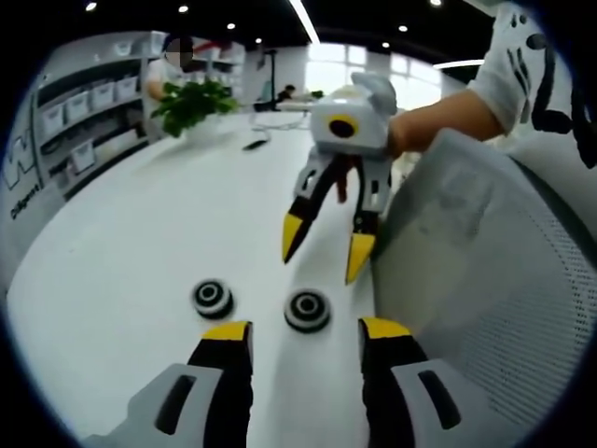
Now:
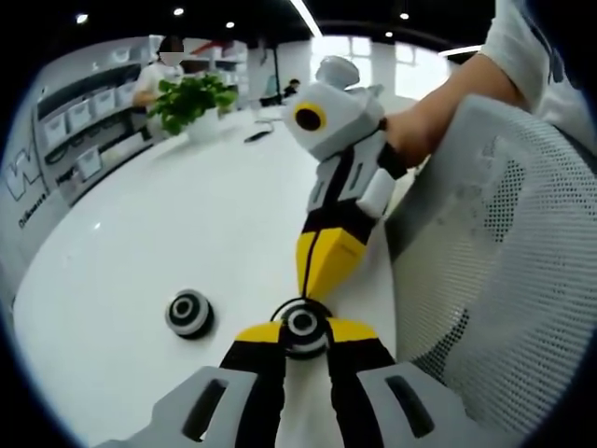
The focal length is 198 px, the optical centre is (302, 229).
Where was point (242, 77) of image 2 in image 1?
[236, 80]
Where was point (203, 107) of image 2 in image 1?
[205, 112]
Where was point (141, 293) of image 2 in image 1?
[159, 284]
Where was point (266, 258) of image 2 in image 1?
[273, 254]
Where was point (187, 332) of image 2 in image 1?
[211, 312]
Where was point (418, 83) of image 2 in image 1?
[411, 94]
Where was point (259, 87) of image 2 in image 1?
[254, 91]
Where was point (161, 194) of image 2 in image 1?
[167, 195]
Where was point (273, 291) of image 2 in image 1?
[281, 281]
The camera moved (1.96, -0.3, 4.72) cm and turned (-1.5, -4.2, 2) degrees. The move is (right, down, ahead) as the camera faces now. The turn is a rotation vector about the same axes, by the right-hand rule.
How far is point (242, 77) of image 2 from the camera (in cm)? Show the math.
In image 1: (236, 80)
Lens distortion: too large to triangulate
Estimated depth: about 290.6 cm
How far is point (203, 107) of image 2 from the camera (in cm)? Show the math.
In image 1: (205, 112)
Lens distortion: too large to triangulate
Estimated depth: about 55.6 cm
